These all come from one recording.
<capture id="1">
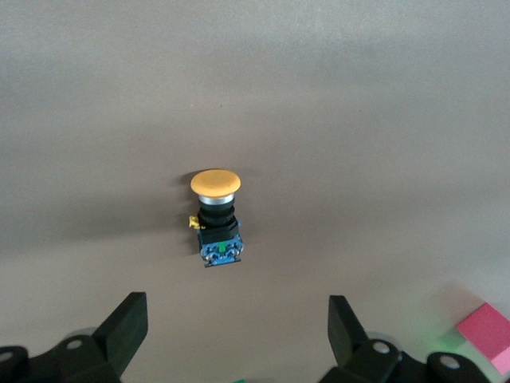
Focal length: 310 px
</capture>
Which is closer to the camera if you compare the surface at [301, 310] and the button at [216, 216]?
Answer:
Measured from the camera, the closer of the surface at [301, 310] and the button at [216, 216] is the button at [216, 216].
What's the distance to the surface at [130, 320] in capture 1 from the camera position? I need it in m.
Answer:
Relative to the camera, the surface at [130, 320] in capture 1 sits at a depth of 0.131 metres.
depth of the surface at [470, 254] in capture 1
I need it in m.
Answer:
The surface at [470, 254] in capture 1 has a depth from the camera of 0.397 metres.
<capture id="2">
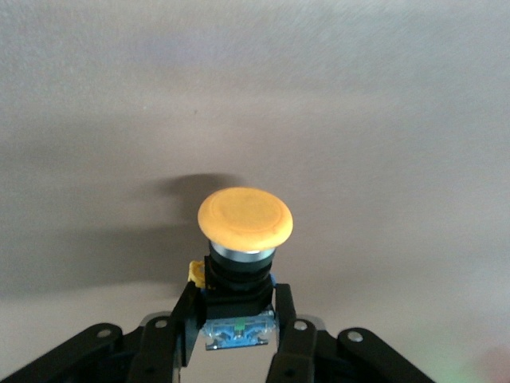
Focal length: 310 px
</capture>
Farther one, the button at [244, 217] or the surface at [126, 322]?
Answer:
Of the button at [244, 217] and the surface at [126, 322], the more remote from the camera is the surface at [126, 322].
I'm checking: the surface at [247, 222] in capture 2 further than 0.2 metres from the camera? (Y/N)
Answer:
N
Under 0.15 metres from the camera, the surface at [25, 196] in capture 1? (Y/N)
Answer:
N
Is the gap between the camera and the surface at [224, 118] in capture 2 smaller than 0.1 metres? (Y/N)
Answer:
N
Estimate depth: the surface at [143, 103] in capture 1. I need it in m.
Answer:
From the lens, the surface at [143, 103] in capture 1 is about 0.220 metres away.
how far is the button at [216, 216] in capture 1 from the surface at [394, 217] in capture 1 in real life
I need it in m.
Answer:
A straight line from the surface at [394, 217] in capture 1 to the button at [216, 216] in capture 1 would be 0.202 metres long.
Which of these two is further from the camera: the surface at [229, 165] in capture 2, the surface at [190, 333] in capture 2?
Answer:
Ranking the surface at [229, 165] in capture 2 and the surface at [190, 333] in capture 2 by depth, the farther comes out as the surface at [229, 165] in capture 2.
